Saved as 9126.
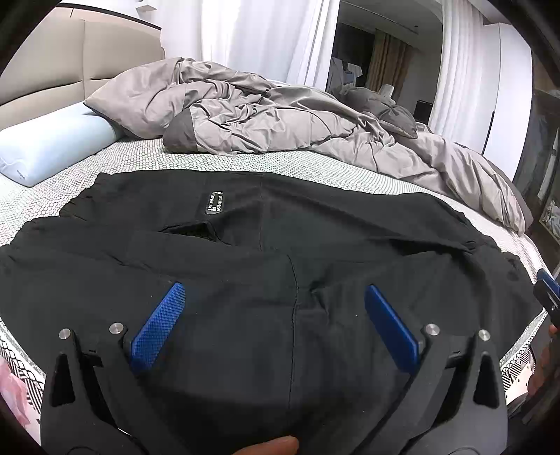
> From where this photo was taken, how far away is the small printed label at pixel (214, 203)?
Around 330 millimeters
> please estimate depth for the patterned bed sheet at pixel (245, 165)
Around 596 millimeters
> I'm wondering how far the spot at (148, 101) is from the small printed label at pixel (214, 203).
Around 619 millimeters
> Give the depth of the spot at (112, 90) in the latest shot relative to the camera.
Around 510 millimeters
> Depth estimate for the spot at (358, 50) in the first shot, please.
Around 2915 millimeters
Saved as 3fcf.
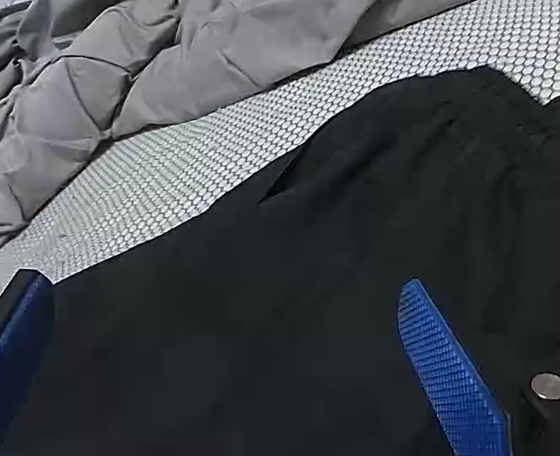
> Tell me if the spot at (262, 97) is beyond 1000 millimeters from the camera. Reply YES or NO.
NO
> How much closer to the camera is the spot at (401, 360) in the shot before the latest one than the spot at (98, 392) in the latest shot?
225 millimeters
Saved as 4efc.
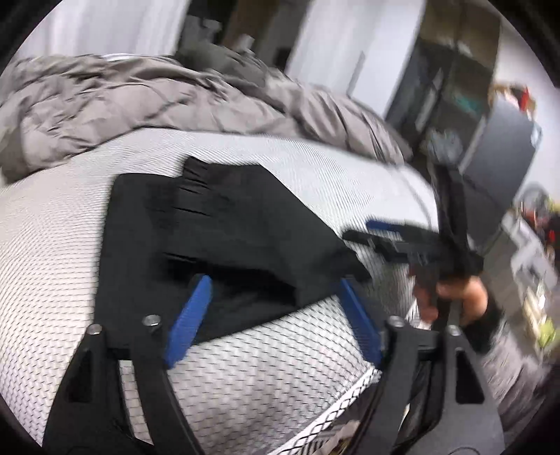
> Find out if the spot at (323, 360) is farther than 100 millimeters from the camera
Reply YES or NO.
YES
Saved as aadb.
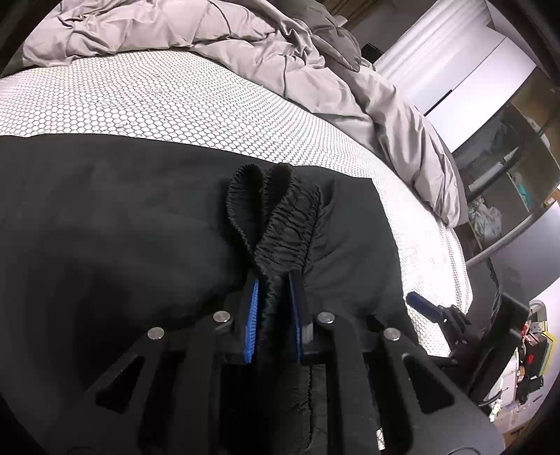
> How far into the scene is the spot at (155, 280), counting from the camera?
Around 118 millimeters
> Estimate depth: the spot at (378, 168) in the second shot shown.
Around 292 millimeters
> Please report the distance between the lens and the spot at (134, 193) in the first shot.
Around 315 millimeters
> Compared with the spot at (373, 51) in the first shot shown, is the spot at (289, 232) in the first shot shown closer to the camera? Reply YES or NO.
YES
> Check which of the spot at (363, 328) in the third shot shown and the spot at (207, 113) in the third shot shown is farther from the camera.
The spot at (207, 113) in the third shot shown
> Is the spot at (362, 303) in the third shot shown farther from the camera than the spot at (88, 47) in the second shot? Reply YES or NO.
NO
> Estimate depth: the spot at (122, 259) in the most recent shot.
Around 113 millimeters
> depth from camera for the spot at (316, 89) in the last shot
Around 427 millimeters
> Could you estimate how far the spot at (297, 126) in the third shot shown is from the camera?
Around 724 millimeters
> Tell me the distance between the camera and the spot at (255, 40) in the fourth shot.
Around 375 millimeters
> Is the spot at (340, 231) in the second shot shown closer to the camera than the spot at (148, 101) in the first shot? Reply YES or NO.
YES
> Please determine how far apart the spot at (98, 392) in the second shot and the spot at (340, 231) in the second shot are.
Around 168 millimeters
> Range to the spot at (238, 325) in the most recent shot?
Around 77 millimeters
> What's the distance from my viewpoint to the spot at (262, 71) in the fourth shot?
Around 395 millimeters
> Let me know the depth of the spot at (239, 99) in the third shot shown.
Around 655 millimeters
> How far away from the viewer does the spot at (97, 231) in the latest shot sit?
Around 110 millimeters
